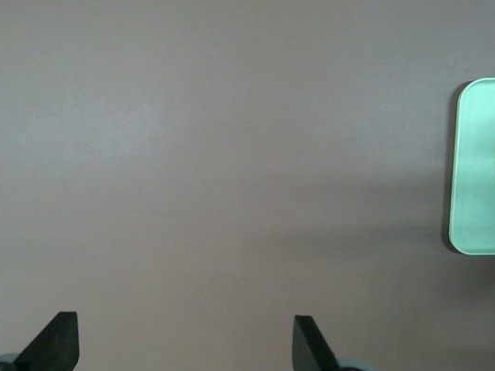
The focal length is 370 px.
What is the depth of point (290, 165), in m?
0.569
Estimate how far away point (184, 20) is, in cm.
55.2
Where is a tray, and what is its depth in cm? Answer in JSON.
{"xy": [479, 176], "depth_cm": 55.2}
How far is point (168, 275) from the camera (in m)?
0.598
